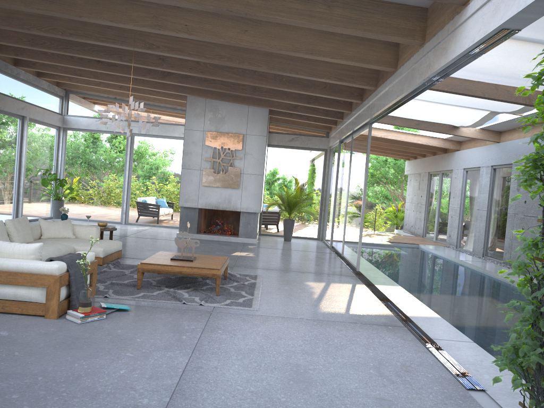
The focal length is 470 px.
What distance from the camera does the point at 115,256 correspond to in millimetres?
7830

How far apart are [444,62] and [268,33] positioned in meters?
2.64

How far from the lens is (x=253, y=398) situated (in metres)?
3.14

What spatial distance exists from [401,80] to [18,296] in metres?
5.06

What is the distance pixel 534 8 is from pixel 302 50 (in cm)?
356

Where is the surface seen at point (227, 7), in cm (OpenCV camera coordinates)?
(-48, -214, 514)

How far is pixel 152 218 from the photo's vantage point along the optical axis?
13.9 meters

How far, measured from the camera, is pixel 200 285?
6413 millimetres

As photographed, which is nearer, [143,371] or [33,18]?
[143,371]

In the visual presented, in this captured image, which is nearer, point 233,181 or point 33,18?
point 33,18

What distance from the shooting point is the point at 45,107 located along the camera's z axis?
1281 centimetres

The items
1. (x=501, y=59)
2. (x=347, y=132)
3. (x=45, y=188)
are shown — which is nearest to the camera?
(x=501, y=59)

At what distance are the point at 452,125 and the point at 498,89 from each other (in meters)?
4.28

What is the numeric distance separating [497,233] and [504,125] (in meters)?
2.77

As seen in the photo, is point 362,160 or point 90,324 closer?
point 90,324

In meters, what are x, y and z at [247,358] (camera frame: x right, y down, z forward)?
(-0.20, 1.27, 3.87)

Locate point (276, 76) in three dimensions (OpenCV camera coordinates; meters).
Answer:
(0.08, -2.34, 8.67)

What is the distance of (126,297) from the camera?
5470 millimetres

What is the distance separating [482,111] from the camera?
10444 mm

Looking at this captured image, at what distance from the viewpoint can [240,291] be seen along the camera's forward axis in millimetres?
6258

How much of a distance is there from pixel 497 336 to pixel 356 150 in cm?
522

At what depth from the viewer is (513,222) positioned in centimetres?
1127

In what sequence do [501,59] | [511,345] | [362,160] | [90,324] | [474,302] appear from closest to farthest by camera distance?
[511,345]
[90,324]
[501,59]
[474,302]
[362,160]
